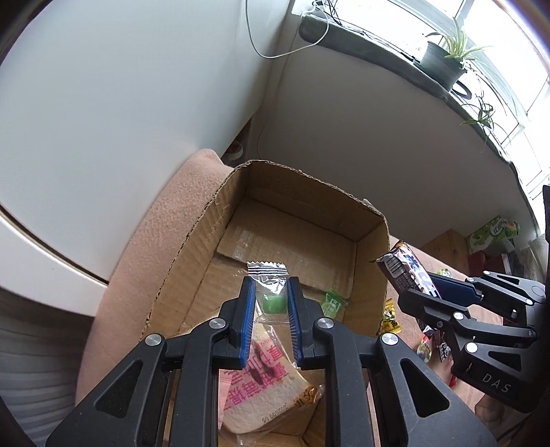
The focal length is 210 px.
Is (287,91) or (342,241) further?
(287,91)

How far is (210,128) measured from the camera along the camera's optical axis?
1.048 feet

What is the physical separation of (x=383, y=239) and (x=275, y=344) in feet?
0.477

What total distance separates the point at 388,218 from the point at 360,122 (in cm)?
48.6

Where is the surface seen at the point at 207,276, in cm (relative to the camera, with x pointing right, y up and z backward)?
(-6.2, -4.7, -19.9)

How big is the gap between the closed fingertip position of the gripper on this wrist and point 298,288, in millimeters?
27

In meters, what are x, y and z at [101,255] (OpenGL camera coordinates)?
(-0.170, -0.027, -0.161)

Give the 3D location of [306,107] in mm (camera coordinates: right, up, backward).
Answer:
(106, 362, -547)

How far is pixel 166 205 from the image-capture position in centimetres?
22.5

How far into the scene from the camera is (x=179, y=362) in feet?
0.211

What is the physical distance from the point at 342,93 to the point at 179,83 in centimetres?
46.8

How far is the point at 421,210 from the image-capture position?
723mm

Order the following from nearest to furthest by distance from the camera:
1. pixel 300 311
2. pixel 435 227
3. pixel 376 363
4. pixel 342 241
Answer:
pixel 376 363 → pixel 300 311 → pixel 342 241 → pixel 435 227

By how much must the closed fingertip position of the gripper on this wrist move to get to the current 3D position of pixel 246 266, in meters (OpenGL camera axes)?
(-0.024, -0.003, -0.080)

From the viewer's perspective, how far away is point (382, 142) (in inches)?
21.76

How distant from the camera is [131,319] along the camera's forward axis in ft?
0.531

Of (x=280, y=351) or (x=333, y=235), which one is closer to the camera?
(x=280, y=351)

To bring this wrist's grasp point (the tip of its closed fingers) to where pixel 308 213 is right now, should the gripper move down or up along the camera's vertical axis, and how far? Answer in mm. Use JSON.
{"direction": "up", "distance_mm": 53}

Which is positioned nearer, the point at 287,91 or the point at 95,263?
the point at 95,263

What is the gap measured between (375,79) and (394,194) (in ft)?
1.486

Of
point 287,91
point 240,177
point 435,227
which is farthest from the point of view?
point 435,227

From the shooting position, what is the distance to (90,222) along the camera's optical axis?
13.5cm

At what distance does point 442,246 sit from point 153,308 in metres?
1.093

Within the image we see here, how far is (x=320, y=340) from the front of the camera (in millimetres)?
73

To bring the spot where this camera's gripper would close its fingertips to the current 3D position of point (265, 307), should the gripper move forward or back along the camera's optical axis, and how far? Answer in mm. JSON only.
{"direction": "back", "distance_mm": 20}

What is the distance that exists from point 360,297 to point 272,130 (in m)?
0.621

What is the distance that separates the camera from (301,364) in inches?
2.62
